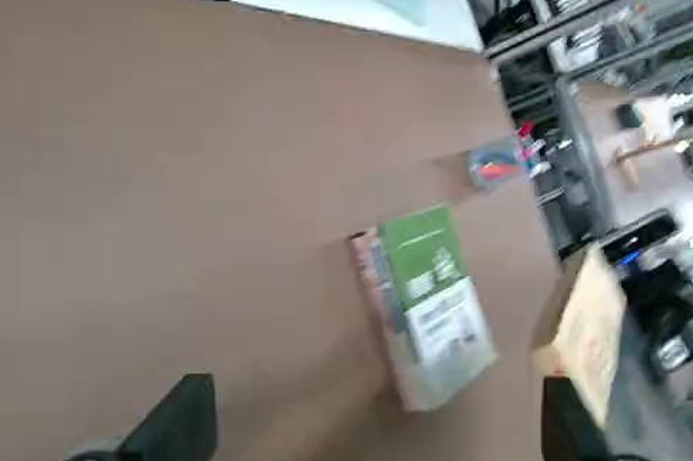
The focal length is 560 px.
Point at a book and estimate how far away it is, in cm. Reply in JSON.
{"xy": [417, 281], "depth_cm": 72.1}
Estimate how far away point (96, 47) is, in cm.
49.0
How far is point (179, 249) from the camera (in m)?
0.502
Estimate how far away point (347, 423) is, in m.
0.610
